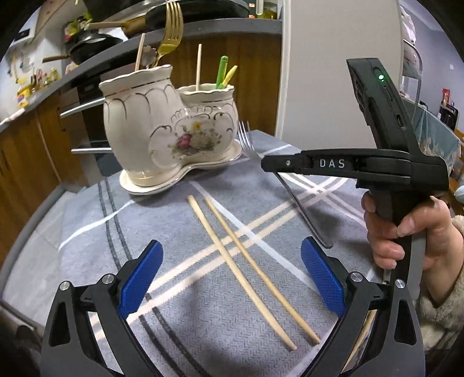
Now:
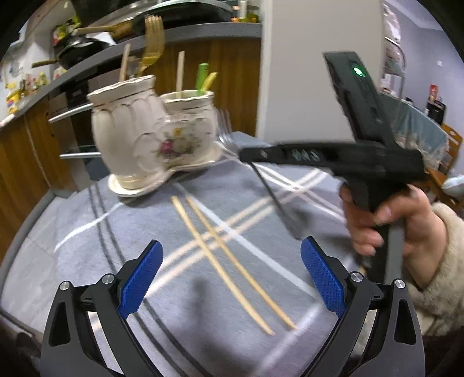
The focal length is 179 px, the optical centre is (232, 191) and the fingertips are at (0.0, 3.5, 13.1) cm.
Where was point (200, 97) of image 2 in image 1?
[221, 90]
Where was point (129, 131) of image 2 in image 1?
[143, 123]
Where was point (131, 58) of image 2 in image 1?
[146, 48]
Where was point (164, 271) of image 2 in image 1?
[178, 278]
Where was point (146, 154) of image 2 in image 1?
[162, 149]
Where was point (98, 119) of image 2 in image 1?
[110, 110]
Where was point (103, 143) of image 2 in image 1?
[114, 135]
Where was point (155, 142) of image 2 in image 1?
[171, 136]
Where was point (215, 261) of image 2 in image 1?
[235, 269]
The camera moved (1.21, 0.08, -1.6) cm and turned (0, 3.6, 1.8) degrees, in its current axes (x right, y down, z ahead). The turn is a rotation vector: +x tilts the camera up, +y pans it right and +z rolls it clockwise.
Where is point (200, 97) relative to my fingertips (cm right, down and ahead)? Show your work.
Match in image 1: (221, 90)
Lens distortion: too large to triangulate
Depth by eye ≈ 20.1 cm
Right of the camera ≈ -4.0 cm
Down from the camera ≈ -11.9 cm
Offset = (right, down, depth) − fingertips = (-4.0, -11.9, 20.1) − (0.0, 3.5, 13.1) = (-4.0, -15.4, 7.0) cm
Would the fingertips close on that exact spot? no
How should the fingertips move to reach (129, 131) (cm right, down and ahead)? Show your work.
Match in image 1: (143, 123)
Lens distortion: too large to triangulate
Depth by eye ≈ 15.9 cm
Right of the camera ≈ -10.9 cm
Down from the camera ≈ -6.4 cm
Offset = (right, down, depth) − fingertips = (-10.9, -6.4, 15.9) − (0.0, 3.5, 13.1) = (-10.9, -9.9, 2.8) cm
Would the fingertips close on that exact spot? no
